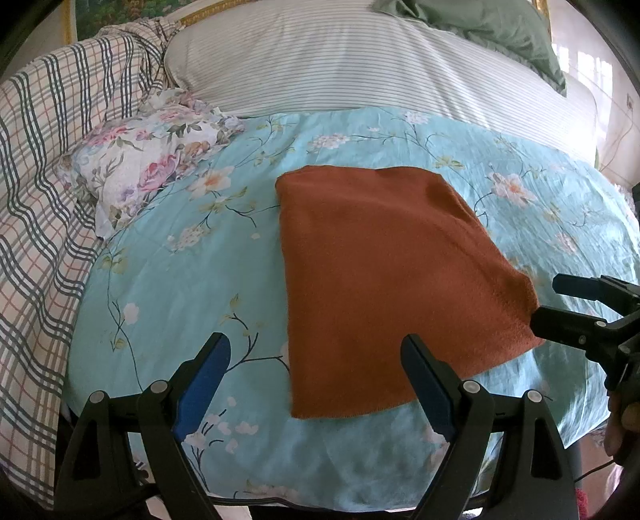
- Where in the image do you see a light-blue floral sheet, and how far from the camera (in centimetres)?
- (x=192, y=272), 28 centimeters
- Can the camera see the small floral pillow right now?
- Yes
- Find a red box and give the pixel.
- No red box in view
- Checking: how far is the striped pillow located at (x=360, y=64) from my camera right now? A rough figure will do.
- 43 centimeters
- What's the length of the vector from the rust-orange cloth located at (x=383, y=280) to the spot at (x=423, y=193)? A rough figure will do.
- 17 centimeters
